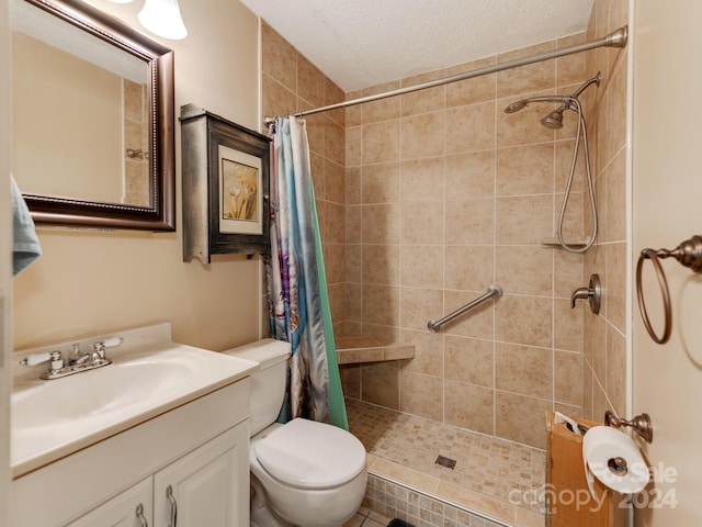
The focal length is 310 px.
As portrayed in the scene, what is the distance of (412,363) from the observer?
217 cm

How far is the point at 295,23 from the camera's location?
5.50 ft

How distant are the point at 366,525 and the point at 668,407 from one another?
136 cm

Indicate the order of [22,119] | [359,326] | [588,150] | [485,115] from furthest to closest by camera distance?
[359,326] > [485,115] > [588,150] > [22,119]

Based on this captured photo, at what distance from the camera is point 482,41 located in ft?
5.82

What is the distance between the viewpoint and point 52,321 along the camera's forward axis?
3.05ft

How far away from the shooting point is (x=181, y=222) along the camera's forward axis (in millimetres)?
1278

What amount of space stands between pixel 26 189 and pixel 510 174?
2.13 metres

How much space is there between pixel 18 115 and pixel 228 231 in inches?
27.3

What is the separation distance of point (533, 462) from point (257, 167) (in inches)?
84.2

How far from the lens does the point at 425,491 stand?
1.45 m

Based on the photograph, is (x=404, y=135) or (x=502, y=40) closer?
(x=502, y=40)

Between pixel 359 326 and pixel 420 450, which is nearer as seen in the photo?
pixel 420 450

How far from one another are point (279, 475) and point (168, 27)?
1.64 m

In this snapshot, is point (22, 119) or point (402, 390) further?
point (402, 390)

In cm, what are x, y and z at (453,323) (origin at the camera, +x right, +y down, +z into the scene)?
(67, 39, 204)

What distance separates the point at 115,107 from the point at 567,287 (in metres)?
2.23

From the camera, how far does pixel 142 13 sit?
1.08 m

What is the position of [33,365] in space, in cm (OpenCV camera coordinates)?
(-86, 28, 85)

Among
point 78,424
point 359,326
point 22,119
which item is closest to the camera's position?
point 78,424

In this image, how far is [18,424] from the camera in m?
0.73

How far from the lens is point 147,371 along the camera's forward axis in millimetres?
1022

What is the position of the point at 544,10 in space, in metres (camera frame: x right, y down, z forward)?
(0.96, -1.25, 1.54)
